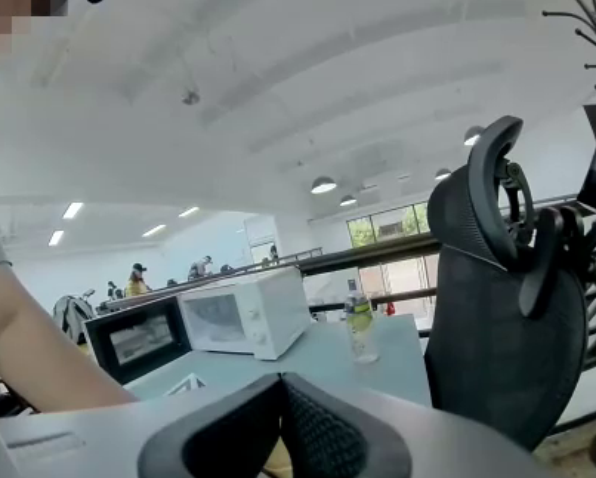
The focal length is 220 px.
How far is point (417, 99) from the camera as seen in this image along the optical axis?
4.091m

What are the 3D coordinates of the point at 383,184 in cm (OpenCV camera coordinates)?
(266.6, -172.7, 678.7)

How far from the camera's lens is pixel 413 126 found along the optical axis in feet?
16.215

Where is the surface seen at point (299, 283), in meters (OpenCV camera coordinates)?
(0.006, 0.171, 0.853)

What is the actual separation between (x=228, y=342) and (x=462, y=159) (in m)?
7.799

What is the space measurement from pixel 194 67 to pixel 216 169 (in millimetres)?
1855

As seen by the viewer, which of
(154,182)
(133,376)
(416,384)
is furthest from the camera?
(154,182)

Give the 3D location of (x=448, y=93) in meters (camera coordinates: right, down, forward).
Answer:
(3.135, -3.058, 3.855)

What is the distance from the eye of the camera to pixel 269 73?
3068 millimetres

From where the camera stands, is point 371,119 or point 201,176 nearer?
point 201,176

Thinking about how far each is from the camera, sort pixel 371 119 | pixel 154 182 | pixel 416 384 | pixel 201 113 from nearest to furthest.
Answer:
pixel 416 384 → pixel 154 182 → pixel 201 113 → pixel 371 119

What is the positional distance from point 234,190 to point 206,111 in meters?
1.575

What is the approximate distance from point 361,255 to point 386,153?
20.149 ft

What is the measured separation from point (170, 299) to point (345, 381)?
0.697 metres

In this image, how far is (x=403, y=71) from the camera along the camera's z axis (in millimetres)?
3378

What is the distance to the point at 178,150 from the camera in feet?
10.795

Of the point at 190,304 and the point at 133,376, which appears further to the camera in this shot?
the point at 190,304

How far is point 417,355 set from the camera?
479 millimetres

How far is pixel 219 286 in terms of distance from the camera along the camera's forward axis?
2.379 ft

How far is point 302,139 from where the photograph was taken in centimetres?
507.3

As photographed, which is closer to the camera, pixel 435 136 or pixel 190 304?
pixel 190 304

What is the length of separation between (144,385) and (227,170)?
169.70 inches

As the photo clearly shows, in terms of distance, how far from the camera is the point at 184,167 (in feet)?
11.021
